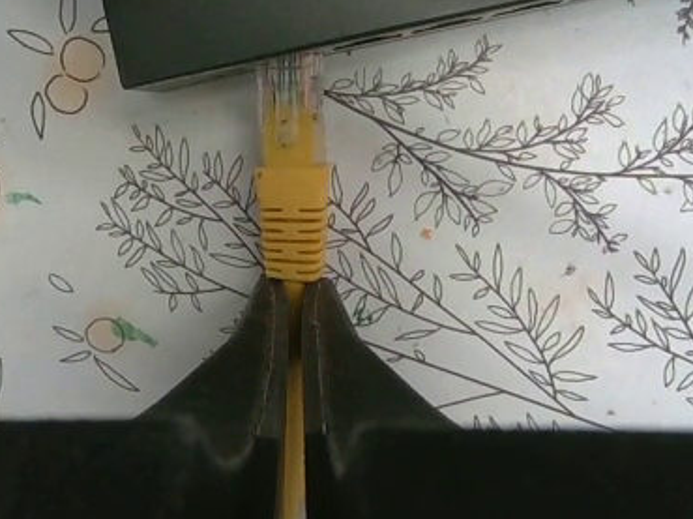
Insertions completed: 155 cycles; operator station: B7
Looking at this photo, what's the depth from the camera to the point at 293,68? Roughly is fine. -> It's about 130 millimetres away.
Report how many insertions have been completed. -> 155 cycles
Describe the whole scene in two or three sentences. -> Two dark gripper fingers hold a yellow cable just below its ribbed yellow boot. The cable's clear plastic plug meets the edge of a black box at the top of the view. Behind them is a white surface printed with line drawings of leafy branches and a few orange circles, with some small green and orange marks.
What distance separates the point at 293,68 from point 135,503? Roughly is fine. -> They're about 107 millimetres apart.
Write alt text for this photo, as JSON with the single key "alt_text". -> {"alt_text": "A dark gripper holds a yellow network cable whose clear plug is at the edge of a black box, over a white surface printed with leafy branches."}
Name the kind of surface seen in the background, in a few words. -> White surface with a leafy branch pattern
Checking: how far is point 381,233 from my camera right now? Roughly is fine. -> 152 millimetres from the camera.
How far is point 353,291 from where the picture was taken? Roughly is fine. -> Approximately 154 millimetres.
